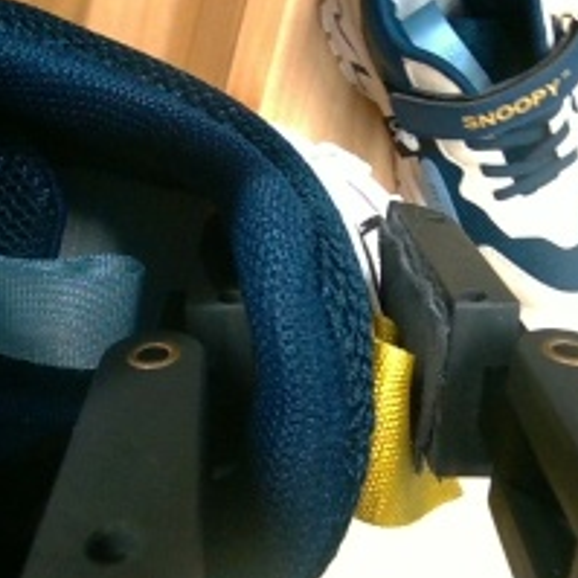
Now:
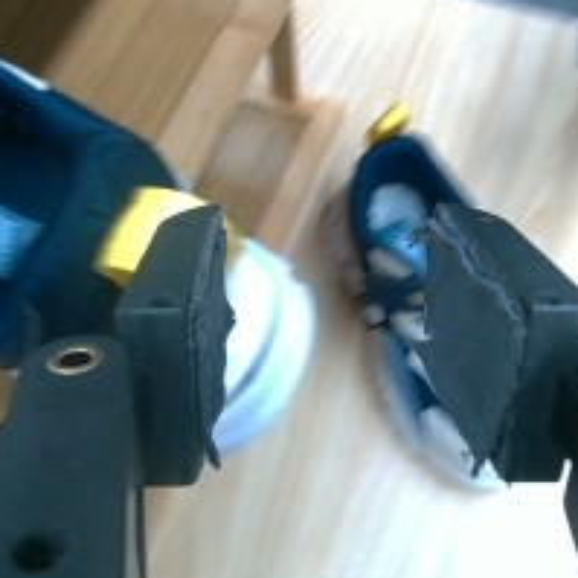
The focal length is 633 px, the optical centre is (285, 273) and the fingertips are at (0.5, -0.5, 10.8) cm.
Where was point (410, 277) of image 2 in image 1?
[460, 97]
